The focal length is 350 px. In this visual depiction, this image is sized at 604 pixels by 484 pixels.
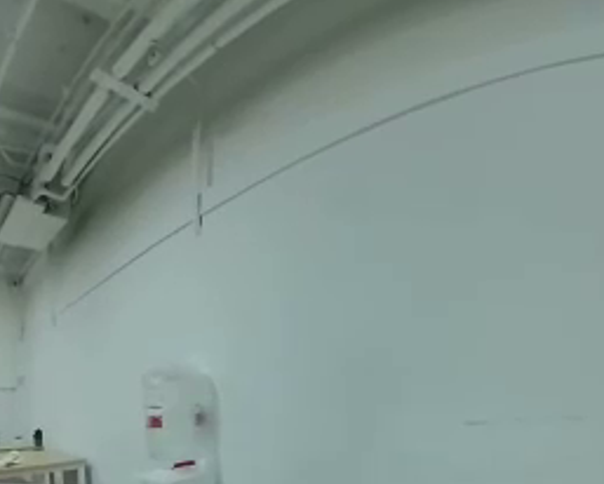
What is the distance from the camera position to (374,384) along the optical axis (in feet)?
3.508

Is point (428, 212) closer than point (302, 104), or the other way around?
point (428, 212)

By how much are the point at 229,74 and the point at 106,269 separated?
1645 mm

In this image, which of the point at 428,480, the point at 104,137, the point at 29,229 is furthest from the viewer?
the point at 29,229

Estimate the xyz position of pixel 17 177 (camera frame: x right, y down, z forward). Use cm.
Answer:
(-248.8, -76.0, 284.7)

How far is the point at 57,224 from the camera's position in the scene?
3.152 metres

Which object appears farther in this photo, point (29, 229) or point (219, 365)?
point (29, 229)

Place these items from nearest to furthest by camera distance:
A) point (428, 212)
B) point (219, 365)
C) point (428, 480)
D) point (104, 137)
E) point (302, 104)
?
point (428, 480)
point (428, 212)
point (219, 365)
point (302, 104)
point (104, 137)

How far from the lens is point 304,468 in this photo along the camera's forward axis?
1.105 m

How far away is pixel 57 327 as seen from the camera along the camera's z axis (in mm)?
3212

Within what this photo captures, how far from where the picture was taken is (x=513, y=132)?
1075 mm

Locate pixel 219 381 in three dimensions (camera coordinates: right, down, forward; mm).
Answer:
(-386, 622, 1514)

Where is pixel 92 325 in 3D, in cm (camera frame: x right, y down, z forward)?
(-169.3, 57.1, 258.8)

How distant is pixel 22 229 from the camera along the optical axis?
3.056 meters

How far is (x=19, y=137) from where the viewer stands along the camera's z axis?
102.44 inches

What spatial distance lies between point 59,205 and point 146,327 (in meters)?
1.898

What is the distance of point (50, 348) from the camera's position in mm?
3273

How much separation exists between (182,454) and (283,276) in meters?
0.918

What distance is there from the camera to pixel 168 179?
7.584ft

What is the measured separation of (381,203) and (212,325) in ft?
3.125

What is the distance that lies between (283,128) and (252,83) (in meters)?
0.492

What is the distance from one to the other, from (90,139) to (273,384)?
1.986 metres

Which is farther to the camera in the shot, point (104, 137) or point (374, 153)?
point (104, 137)
